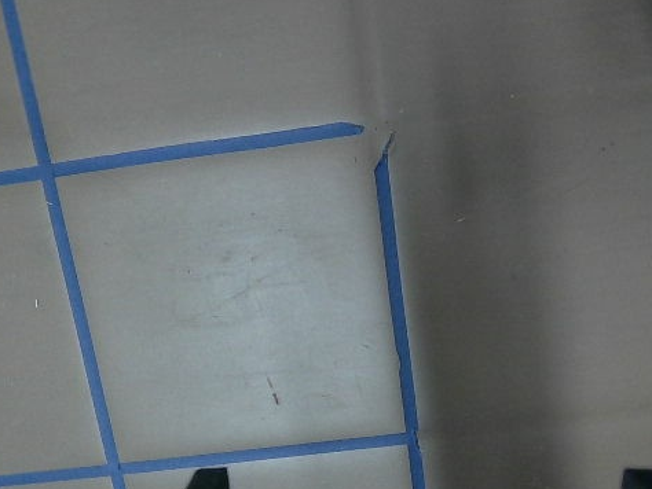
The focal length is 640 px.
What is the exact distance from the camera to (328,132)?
1.489ft

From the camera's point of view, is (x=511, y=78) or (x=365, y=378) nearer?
(x=511, y=78)

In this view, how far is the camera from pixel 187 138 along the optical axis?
18.22 inches

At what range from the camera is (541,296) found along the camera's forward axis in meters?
0.458

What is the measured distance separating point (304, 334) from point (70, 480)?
0.227 meters

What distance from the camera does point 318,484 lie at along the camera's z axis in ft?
1.632

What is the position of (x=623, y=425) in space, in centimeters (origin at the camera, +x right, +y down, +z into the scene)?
(22.7, 13.8, 46.8)

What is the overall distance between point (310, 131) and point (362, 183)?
0.052 meters

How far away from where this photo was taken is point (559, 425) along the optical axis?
473 millimetres

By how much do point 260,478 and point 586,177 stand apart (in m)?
0.337

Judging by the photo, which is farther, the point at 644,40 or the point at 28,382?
the point at 28,382

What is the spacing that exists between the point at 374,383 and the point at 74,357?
0.760ft

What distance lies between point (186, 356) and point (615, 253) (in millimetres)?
328

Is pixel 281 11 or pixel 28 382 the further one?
pixel 28 382

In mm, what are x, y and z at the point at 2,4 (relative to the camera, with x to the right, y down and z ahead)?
(-223, -165, 459)

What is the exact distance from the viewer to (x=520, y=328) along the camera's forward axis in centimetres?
46.4

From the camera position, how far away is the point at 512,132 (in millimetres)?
443

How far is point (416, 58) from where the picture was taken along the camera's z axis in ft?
1.446

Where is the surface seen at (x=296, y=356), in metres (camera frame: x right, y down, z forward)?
(-0.022, 0.085, 0.482)

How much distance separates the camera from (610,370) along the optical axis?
0.462 meters

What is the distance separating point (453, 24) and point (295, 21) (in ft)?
0.353
